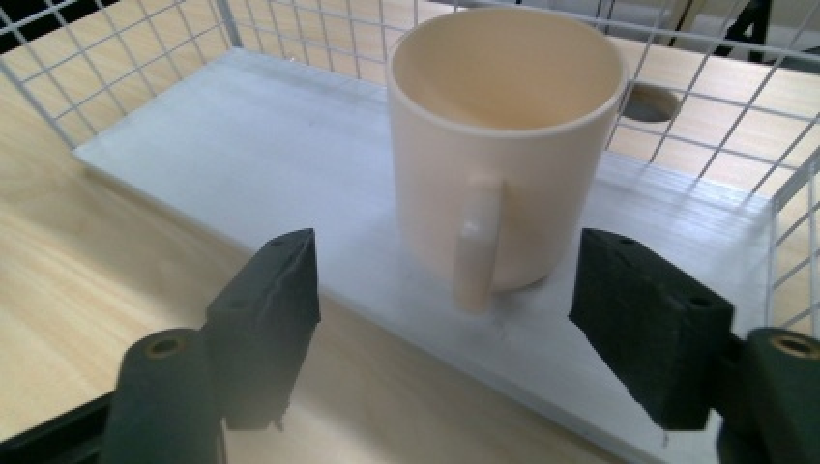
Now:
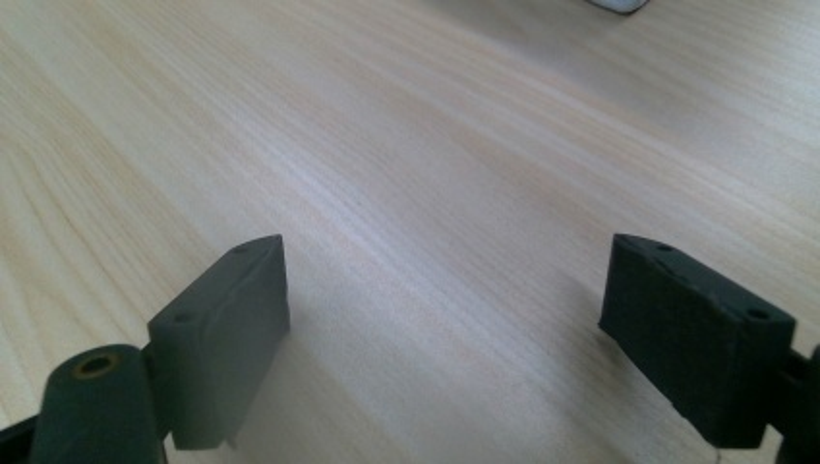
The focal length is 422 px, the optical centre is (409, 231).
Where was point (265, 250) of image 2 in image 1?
on the gripper
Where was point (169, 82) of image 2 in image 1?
out of view
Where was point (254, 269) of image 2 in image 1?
on the gripper
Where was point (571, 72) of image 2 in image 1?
out of view
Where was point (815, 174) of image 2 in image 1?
out of view
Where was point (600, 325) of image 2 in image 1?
on the gripper
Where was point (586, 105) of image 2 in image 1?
out of view
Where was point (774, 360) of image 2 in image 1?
on the gripper
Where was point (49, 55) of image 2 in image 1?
out of view
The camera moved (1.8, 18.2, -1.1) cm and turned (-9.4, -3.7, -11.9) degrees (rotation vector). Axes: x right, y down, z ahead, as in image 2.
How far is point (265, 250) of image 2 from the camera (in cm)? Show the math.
Match in image 1: it moves with the camera, so can't triangulate
Depth ≈ 8.2 cm
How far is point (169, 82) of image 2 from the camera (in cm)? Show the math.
Match in image 1: out of view, so can't triangulate
Depth ≈ 14.8 cm
